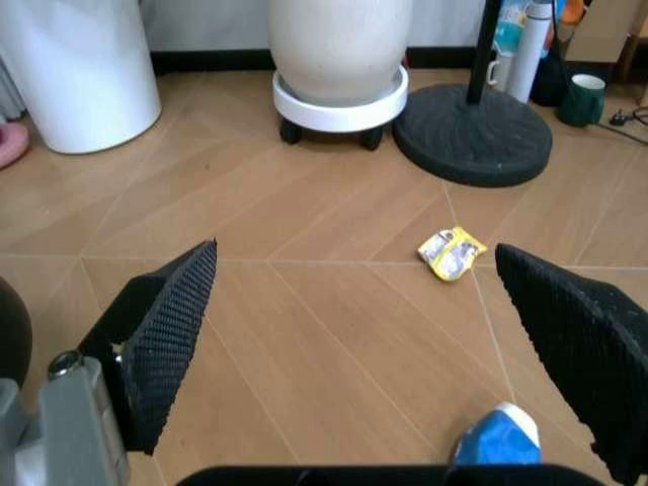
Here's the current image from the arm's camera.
Farther one, pixel column 353, row 79 or pixel column 169, row 105?
A: pixel column 169, row 105
B: pixel column 353, row 79
A
Where along the depth axis is pixel column 134, row 45, counting from the camera?
A: 36.3 inches
B: 12.9 inches
C: 21.7 inches
D: 7.7 inches
A
How far does the camera sit from pixel column 93, row 30?
A: 114.6 inches
B: 60.6 inches
C: 32.0 inches
D: 216.7 inches
C
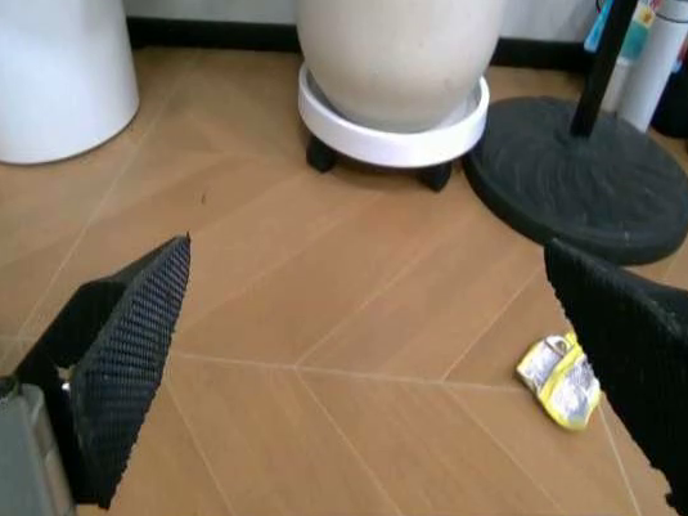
Farther one, pixel column 153, row 139 or pixel column 385, row 256?
A: pixel column 385, row 256
B: pixel column 153, row 139
B
Where along the depth axis is pixel column 241, row 358, counting from the camera?
A: 22.4 inches
B: 13.0 inches
A
How far does the camera sit from pixel column 445, row 299?
A: 25.7 inches
B: 40.7 inches
A
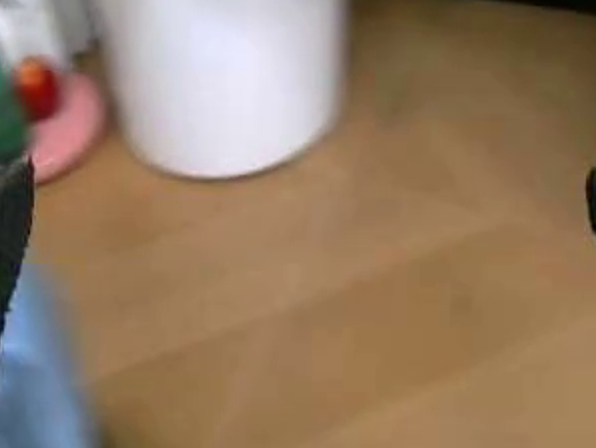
Farther one, pixel column 420, row 31 or pixel column 99, row 398?
A: pixel column 99, row 398
B: pixel column 420, row 31
B
Where along the depth axis is pixel column 73, row 95, counting from the camera?
A: 39.6 inches
B: 84.2 inches
C: 8.8 inches
D: 18.7 inches
A
How far does the camera sit from pixel column 165, row 246?
A: 49.2 inches
B: 32.0 inches
C: 20.9 inches
B
